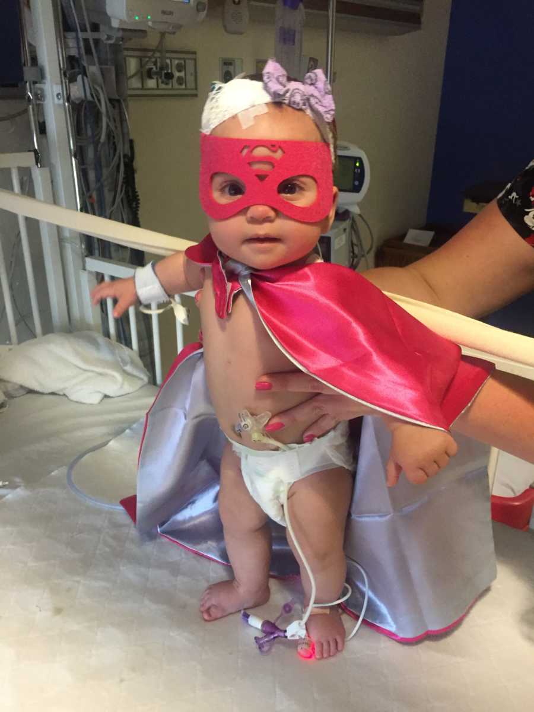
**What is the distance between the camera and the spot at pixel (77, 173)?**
around 167.2 cm

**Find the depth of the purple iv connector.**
around 116.4 cm

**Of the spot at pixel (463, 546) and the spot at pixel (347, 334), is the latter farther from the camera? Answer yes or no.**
no

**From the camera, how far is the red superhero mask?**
around 95.9 cm

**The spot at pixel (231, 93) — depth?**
around 97.7 cm

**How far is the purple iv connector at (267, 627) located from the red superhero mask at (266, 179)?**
around 54.7 cm

